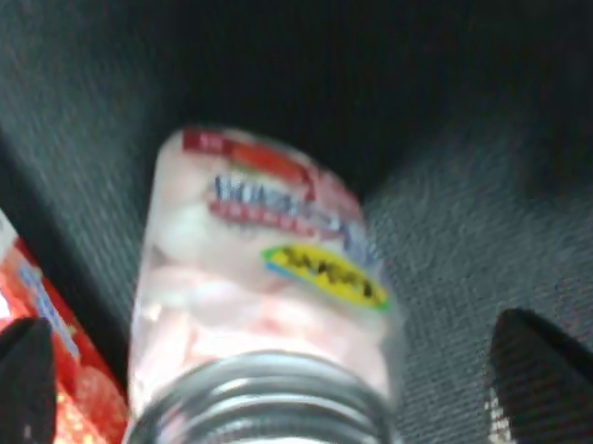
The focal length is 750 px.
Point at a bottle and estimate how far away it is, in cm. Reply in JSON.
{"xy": [268, 333], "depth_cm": 8.6}
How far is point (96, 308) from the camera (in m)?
0.16
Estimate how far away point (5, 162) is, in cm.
14.7
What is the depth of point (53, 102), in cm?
14.3
